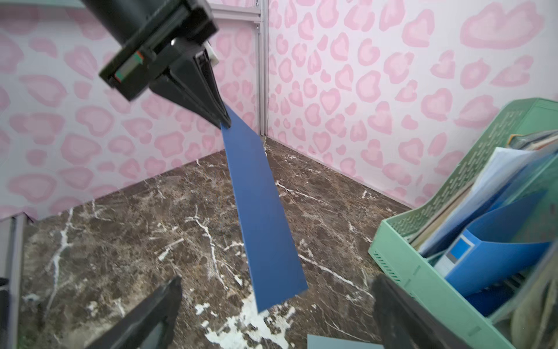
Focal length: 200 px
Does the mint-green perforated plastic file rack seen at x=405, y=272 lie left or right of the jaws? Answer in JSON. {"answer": "right"}
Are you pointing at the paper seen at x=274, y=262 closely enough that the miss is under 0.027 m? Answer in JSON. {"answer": false}
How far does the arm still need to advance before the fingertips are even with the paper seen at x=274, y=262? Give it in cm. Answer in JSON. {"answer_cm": 5.6}
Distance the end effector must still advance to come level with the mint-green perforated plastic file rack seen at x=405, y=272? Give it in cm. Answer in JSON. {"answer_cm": 16.4}
